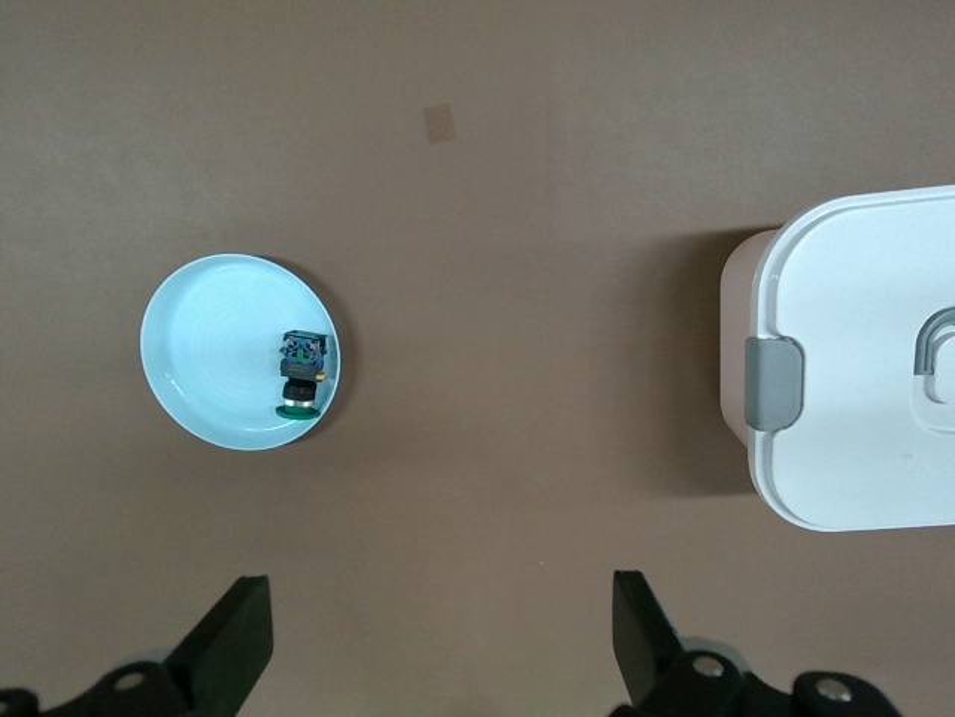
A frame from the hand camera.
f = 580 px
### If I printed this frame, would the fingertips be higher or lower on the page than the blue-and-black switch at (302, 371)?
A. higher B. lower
B

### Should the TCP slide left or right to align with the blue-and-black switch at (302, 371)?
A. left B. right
A

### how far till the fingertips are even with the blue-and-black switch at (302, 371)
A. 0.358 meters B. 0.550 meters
A

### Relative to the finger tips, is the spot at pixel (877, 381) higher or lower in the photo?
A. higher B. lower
A

